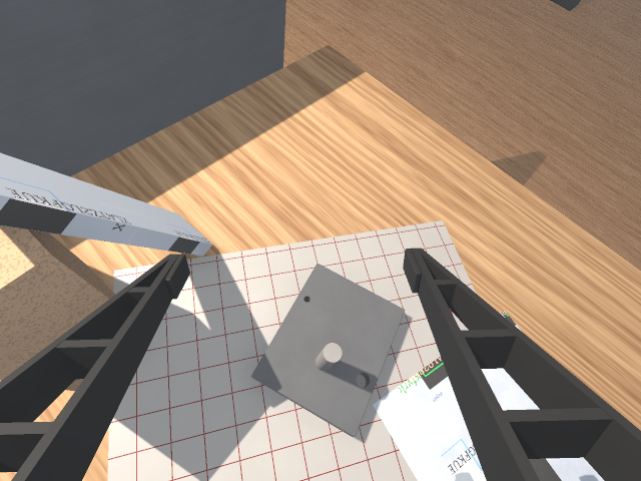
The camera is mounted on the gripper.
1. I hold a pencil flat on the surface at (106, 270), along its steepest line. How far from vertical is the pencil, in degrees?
90
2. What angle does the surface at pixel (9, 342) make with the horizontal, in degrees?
90
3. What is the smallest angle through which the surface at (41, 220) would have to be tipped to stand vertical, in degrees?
0
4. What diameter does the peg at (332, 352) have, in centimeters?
1.7
